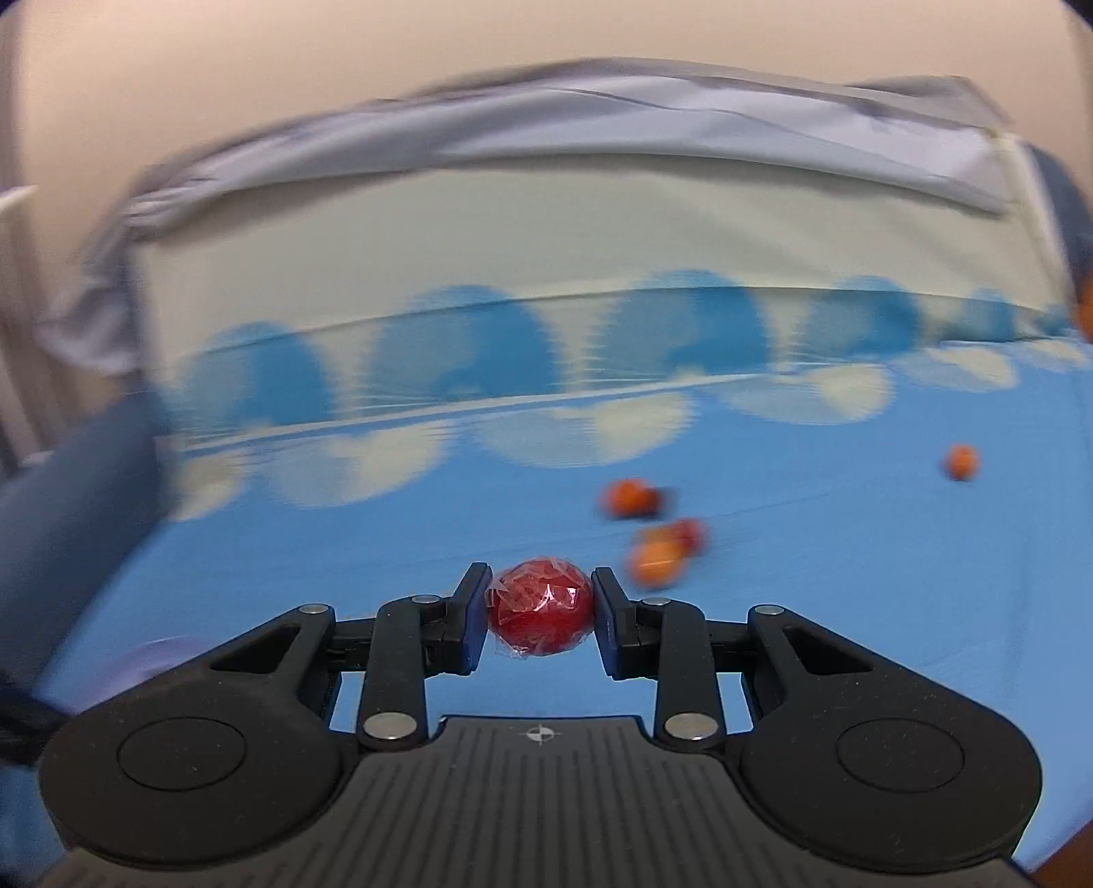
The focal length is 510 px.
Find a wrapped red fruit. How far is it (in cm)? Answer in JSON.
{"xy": [539, 607], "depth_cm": 12.3}
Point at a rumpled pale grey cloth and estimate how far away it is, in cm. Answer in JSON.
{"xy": [581, 130], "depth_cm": 54.7}
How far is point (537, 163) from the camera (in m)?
0.569
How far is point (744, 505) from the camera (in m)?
0.439
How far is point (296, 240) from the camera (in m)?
0.580
